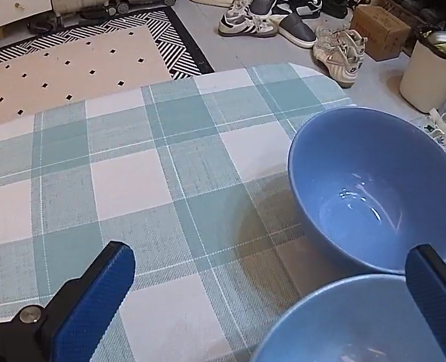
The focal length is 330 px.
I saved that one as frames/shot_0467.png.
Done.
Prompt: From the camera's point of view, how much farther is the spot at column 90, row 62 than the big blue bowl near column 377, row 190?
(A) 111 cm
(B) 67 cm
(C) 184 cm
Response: A

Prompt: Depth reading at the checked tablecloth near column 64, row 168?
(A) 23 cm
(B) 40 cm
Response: B

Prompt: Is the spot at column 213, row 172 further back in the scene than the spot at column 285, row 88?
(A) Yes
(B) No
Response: B

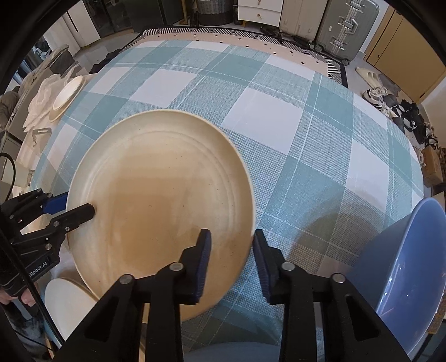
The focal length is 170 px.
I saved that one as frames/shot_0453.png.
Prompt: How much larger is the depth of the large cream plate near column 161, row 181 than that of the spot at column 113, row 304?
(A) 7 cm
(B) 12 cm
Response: B

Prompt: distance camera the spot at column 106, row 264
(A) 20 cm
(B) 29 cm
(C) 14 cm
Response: C

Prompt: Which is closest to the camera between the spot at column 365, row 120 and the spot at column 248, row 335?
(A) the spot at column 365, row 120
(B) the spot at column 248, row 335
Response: B

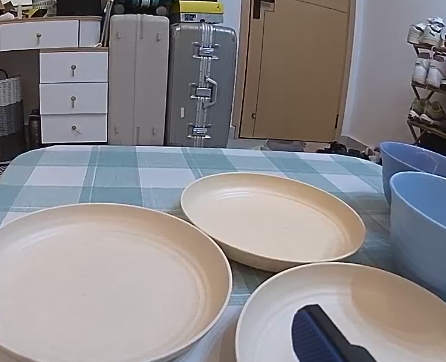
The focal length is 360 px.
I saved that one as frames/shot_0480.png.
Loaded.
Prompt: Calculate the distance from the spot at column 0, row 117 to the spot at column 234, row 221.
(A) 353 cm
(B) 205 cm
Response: B

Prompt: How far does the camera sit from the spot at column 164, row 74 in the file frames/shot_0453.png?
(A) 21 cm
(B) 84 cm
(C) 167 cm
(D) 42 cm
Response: A

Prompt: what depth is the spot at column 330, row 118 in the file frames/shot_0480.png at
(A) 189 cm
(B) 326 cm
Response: B

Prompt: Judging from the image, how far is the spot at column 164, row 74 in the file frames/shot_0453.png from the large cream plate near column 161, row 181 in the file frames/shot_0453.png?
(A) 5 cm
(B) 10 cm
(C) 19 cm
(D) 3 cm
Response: C

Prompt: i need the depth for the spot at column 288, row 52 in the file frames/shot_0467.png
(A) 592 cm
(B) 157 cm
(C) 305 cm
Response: B

